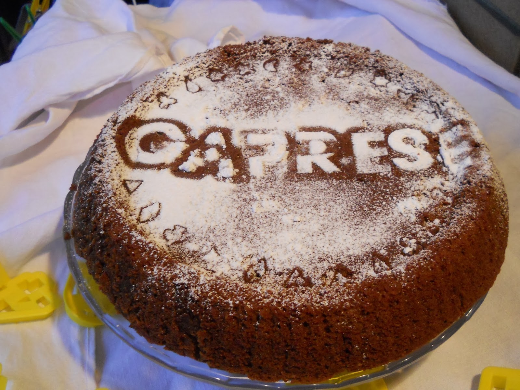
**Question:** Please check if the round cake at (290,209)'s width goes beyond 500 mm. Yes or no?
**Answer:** no

